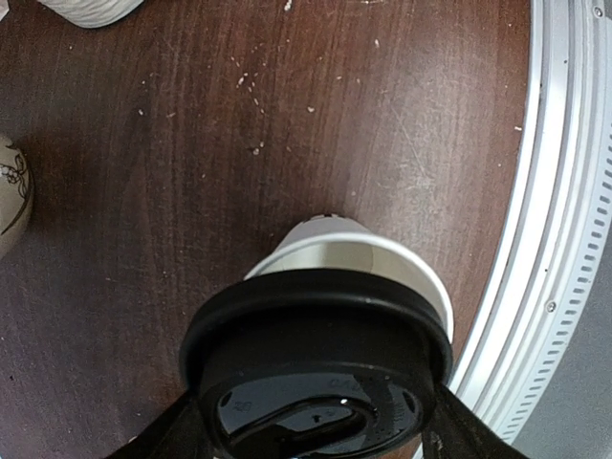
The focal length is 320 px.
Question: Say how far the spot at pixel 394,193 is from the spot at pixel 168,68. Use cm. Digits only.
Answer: 17.7

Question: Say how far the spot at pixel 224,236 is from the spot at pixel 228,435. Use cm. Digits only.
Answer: 15.1

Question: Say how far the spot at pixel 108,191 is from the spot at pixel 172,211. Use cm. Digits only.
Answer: 5.7

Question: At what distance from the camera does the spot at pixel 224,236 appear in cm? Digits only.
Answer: 21.5

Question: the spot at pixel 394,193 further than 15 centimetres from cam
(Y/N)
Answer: Y

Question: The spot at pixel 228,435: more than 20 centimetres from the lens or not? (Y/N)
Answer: N

